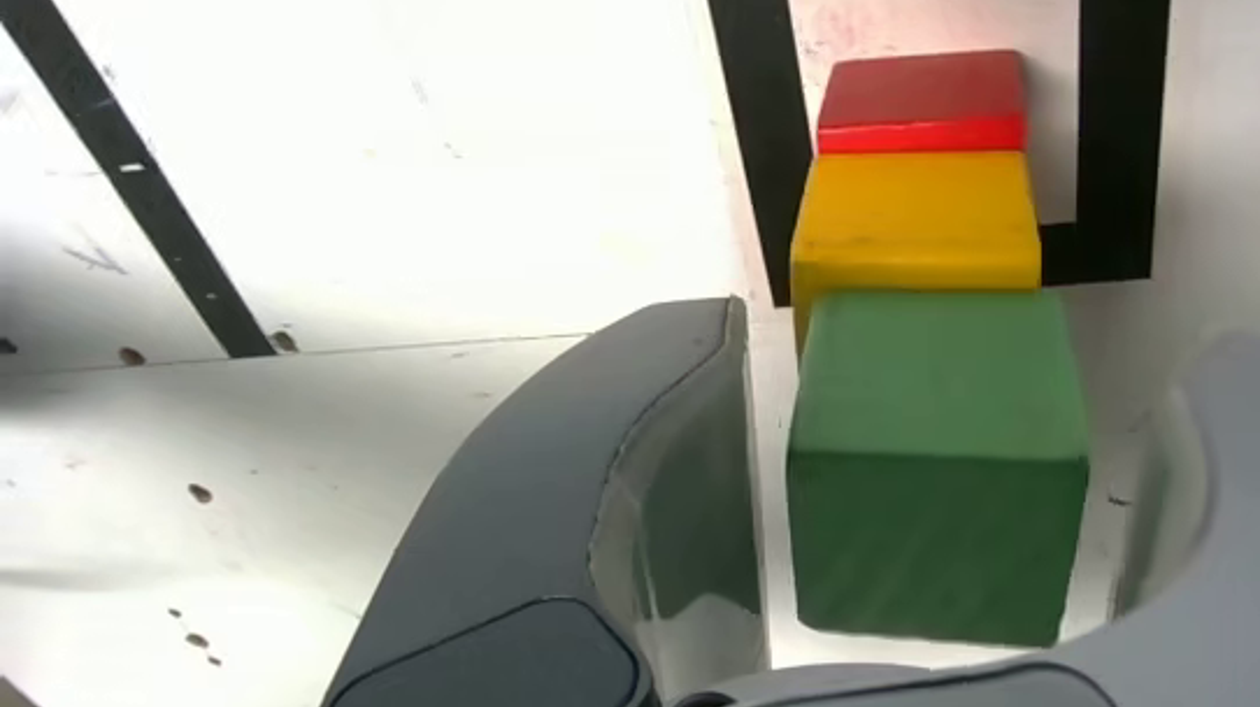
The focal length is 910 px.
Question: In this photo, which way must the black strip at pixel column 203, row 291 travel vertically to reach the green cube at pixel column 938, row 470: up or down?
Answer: down

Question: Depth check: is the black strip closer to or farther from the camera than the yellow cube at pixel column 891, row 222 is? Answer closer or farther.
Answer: farther

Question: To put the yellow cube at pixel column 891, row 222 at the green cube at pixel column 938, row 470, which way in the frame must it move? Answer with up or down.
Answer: down

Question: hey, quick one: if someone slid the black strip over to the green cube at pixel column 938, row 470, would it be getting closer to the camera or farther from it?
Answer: closer

